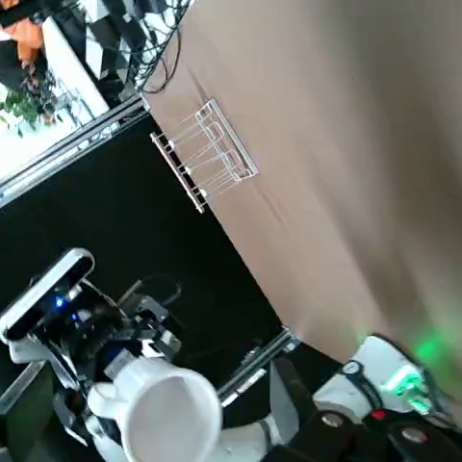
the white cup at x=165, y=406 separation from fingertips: 0.20 m
